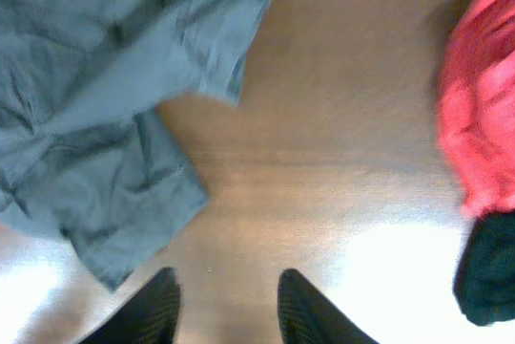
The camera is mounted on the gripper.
> Does reaching the grey cloth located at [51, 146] mean moving the hand left or right?
Going by the photo, left.
> how far is the grey cloth in front of gripper along the direction its pointing
Use m.
0.312 m in the pointing direction.
